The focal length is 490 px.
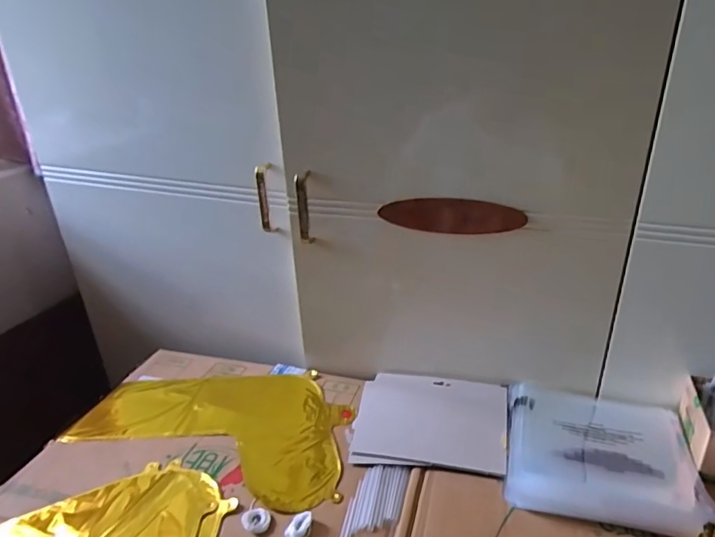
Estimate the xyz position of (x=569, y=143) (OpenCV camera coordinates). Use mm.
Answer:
(325, -190, 713)

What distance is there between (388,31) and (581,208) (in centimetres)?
37.9

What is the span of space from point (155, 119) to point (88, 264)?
0.539 meters

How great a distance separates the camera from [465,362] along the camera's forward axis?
0.767 m

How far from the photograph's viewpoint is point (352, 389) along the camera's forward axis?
0.774 m

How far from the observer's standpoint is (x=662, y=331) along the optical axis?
67.9cm

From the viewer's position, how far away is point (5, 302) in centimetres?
145.0

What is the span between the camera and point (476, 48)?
27.42 inches

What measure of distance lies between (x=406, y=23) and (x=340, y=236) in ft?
1.009

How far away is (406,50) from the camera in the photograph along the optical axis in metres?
0.677

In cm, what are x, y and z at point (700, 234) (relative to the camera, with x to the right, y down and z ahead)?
(48.2, -4.8, 63.5)

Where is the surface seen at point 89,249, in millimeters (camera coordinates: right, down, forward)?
(-524, -39, 1049)

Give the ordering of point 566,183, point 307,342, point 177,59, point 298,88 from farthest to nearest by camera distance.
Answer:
point 177,59, point 307,342, point 566,183, point 298,88

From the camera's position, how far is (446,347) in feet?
2.528

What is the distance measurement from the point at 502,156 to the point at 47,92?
3.191ft

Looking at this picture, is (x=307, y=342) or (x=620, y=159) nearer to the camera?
(x=620, y=159)

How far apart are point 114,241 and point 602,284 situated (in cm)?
95.4

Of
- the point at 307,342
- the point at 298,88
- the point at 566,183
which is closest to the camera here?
the point at 298,88

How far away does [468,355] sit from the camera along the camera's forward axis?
2.507ft

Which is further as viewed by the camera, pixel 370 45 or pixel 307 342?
pixel 307 342

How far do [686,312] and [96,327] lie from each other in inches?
42.46

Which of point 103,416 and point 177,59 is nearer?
point 103,416

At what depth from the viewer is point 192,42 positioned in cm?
141.4
